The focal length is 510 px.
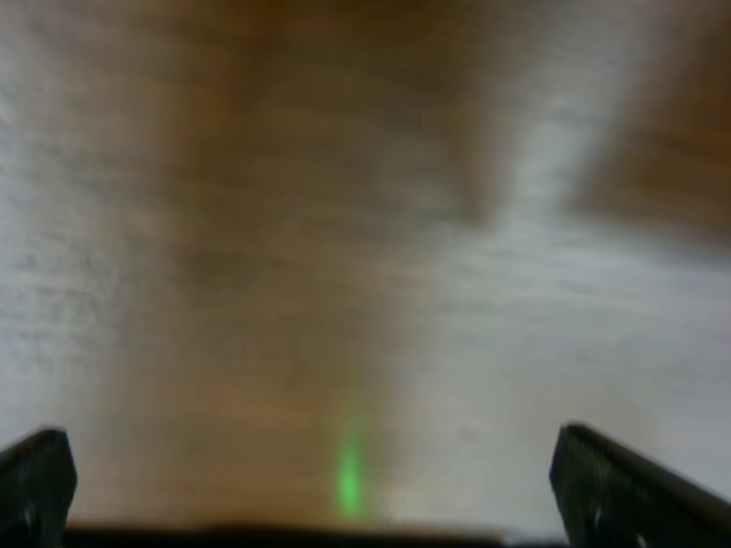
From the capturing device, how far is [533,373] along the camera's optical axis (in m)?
0.144

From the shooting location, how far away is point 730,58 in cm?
7.7

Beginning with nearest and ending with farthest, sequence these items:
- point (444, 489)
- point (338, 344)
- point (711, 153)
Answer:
1. point (711, 153)
2. point (338, 344)
3. point (444, 489)

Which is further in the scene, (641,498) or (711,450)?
(711,450)

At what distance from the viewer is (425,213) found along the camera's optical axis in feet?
0.312

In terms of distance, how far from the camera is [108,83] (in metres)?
0.070

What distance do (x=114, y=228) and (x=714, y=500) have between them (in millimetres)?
101

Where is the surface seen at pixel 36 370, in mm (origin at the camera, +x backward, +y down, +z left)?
(-126, 26, 87)

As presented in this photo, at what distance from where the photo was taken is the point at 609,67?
76 millimetres

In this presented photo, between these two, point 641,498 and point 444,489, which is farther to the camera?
point 444,489

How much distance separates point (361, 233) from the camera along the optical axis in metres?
0.098

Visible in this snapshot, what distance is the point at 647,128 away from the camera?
0.085m

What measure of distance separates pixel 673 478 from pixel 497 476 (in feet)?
0.470

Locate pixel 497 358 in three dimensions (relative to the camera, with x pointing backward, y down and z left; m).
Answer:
(-0.136, 0.022, -0.034)

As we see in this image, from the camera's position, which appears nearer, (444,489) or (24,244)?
(24,244)

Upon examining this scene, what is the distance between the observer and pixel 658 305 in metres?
0.123

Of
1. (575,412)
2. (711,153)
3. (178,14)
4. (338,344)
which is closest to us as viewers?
(178,14)

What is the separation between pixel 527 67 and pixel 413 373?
87 millimetres

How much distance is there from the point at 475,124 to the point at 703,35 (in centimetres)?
3.2

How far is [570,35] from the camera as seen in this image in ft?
0.236

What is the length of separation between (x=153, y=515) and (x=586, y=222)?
0.741 ft

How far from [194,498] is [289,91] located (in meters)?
0.194

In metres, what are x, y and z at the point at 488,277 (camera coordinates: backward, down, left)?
(-0.110, 0.001, -0.026)
